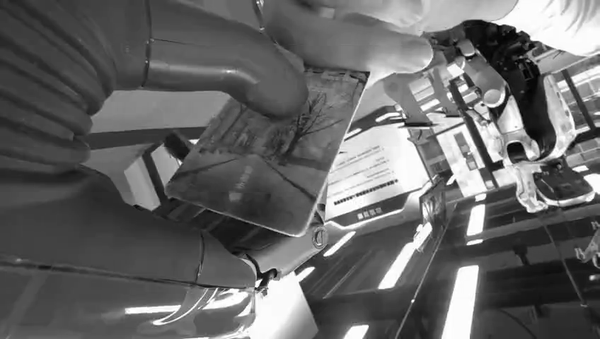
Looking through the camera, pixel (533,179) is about 1.48 metres away.
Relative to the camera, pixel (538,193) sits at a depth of 1.48 metres.
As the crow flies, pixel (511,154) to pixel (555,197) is 0.40 metres.
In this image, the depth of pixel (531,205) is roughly 1.48 metres.
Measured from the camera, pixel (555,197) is 1.48 metres away.
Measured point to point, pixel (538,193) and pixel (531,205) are 0.07 metres apart.
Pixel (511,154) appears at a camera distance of 1.34 metres.
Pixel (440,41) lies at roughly 1.48 metres from the camera.
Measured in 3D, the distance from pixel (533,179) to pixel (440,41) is 0.82 metres.
